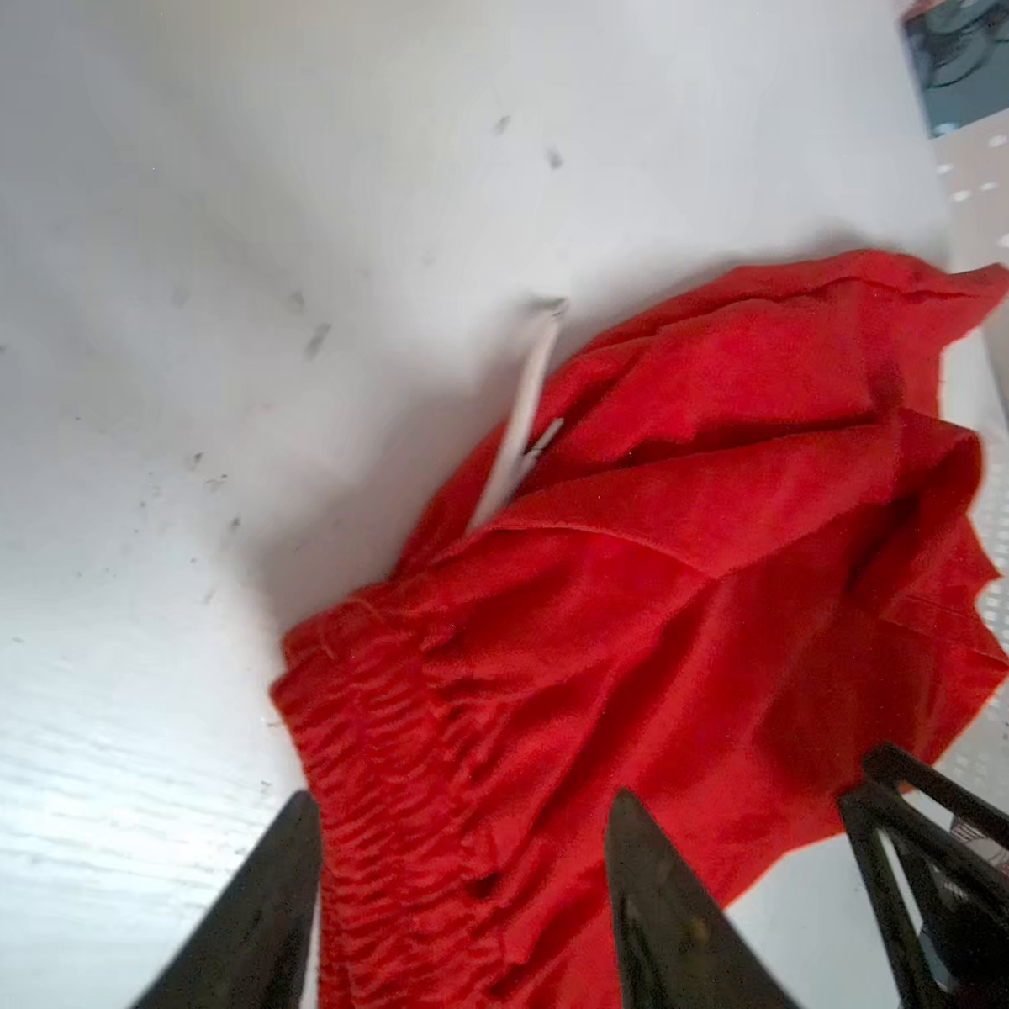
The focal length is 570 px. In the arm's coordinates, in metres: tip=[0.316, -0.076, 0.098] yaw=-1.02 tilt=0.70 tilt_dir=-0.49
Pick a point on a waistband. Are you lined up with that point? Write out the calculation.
Waistband: pixel (381, 726)
Going straight down, the gripper lands at: (311, 681)
Gap right in the image: about 0.015 m
Gap up in the image: about -0.013 m
Image right, in the arm's axes = (cos(yaw), sin(yaw)) = (cos(-1.02), sin(-1.02)) = (0.523, -0.852)
Image up, in the arm's axes = (-sin(yaw), cos(yaw)) = (0.852, 0.523)
Move = gap right * image right + gap up * image up = 0.015 * (0.523, -0.852) + (-0.013) * (0.852, 0.523) = (-0.003, -0.020) m
New position = tip + move = (0.316, -0.076) + (-0.003, -0.020) = (0.313, -0.096) m
Length of the move = sqrt((-0.003)^2 + (-0.020)^2) = 0.02022 m
Lined up (within 0.02 m)? 0.02022 >= 0.02, so no
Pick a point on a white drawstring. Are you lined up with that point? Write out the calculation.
White drawstring: pixel (515, 437)
Going straight down, the gripper lands at: (311, 681)
Gap right in the image: about 0.068 m
Gap up in the image: about 0.055 m
Image right, in the arm's axes = (cos(yaw), sin(yaw)) = (cos(-1.02), sin(-1.02)) = (0.523, -0.852)
Image up, in the arm's axes = (-sin(yaw), cos(yaw)) = (0.852, 0.523)
Move = gap right * image right + gap up * image up = 0.068 * (0.523, -0.852) + 0.055 * (0.852, 0.523) = (0.082, -0.029) m
New position = tip + move = (0.316, -0.076) + (0.082, -0.029) = (0.398, -0.105) m
Length of the move = sqrt(0.082^2 + (-0.029)^2) = 0.087 m
Lined up (within 0.02 m)? 0.087 >= 0.02, so no
